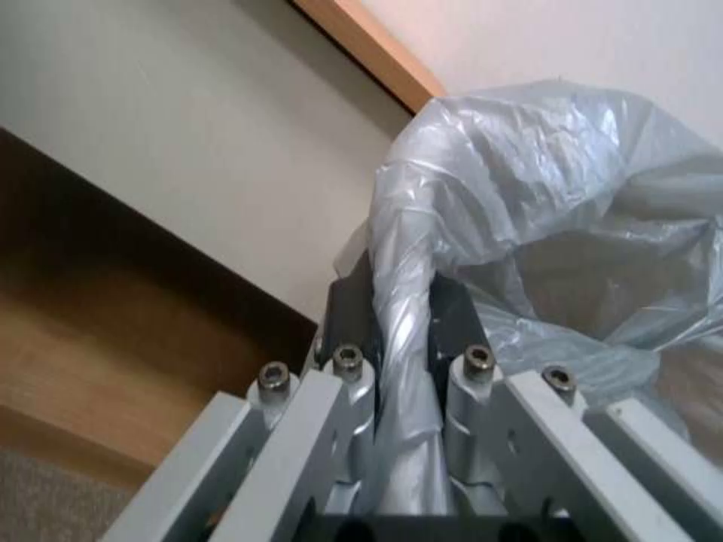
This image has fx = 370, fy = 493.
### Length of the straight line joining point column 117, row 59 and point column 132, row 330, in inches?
11.9 in

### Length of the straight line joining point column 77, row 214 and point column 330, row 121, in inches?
17.5 in

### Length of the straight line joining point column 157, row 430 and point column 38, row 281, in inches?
7.3 in

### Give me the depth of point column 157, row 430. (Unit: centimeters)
38.4 cm

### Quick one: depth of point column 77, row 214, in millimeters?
484 mm

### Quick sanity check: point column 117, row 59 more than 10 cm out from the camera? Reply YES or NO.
YES

